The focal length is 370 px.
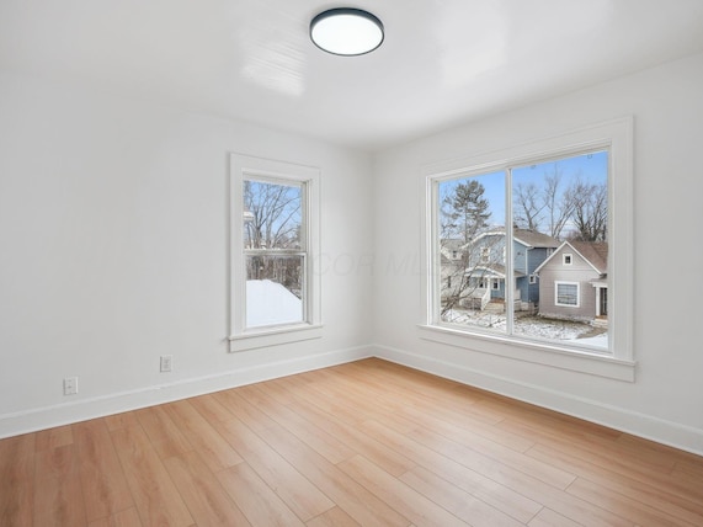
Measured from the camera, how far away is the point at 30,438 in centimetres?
270

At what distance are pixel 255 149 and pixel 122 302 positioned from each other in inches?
73.4

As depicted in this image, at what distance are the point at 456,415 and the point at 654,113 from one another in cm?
263

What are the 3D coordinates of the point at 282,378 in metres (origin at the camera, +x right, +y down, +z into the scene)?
(-0.72, 1.21, 3.97)

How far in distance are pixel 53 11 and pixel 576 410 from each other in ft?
14.1

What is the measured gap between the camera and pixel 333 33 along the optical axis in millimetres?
2131

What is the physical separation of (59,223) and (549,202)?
3.96 meters

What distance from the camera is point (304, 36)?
89.1 inches

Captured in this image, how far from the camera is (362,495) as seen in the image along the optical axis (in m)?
2.00

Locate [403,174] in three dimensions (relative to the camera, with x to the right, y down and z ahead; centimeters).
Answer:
(62, -106, 442)

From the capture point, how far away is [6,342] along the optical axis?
2747 mm

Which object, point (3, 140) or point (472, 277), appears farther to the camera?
point (472, 277)

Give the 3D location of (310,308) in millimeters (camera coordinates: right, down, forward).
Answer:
(-460, 517, 4317)

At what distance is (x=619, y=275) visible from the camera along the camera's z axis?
266 centimetres

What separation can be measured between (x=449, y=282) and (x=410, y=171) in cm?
136

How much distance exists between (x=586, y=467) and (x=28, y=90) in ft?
15.0

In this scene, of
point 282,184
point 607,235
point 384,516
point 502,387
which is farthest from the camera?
point 282,184

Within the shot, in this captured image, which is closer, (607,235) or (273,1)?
(273,1)

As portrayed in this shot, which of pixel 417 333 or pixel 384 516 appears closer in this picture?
pixel 384 516

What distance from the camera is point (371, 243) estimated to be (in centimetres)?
482

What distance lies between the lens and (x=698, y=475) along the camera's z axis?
81.7 inches

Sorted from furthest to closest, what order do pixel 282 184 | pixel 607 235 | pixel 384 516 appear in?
pixel 282 184
pixel 607 235
pixel 384 516

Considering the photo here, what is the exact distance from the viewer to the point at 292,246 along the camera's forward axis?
4.22m
